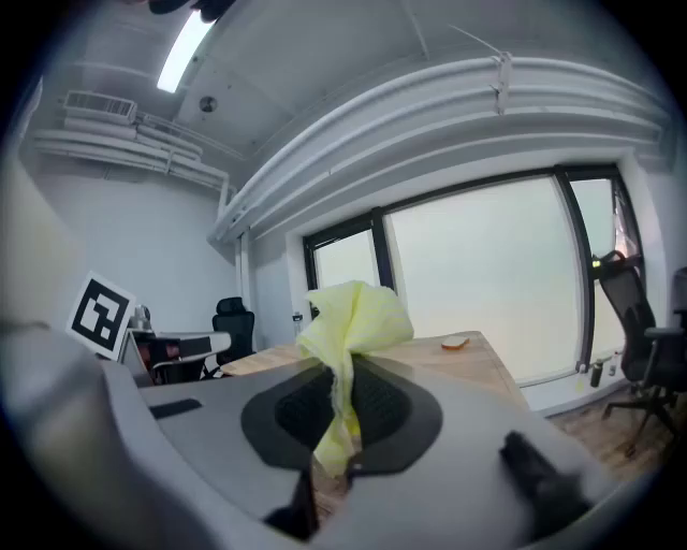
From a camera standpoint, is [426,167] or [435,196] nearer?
[426,167]

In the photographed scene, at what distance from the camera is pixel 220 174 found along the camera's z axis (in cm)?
157.6

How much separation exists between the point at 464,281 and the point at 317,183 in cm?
145.5

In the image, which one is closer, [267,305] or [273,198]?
[273,198]

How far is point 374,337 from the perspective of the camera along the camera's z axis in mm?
103

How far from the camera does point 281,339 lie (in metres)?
1.681

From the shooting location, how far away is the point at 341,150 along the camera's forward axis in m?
0.937

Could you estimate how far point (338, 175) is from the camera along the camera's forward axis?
1.220m

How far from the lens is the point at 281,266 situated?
5.570 feet

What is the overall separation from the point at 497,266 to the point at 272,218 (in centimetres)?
225.0

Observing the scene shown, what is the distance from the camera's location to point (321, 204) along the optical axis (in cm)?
142.0

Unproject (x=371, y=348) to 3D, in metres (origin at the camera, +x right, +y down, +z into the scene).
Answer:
(0.017, 0.049, 0.101)

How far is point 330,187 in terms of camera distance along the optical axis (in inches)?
53.22

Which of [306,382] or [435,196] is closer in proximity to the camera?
[306,382]

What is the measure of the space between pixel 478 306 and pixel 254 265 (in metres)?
2.493

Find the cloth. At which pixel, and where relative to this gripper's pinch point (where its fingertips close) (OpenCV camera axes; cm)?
(351, 328), offset (1.0, -1.8, -0.2)

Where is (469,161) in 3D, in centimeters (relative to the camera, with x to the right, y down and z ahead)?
(81.3, -75.1, 78.4)

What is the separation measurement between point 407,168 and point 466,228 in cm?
66.0
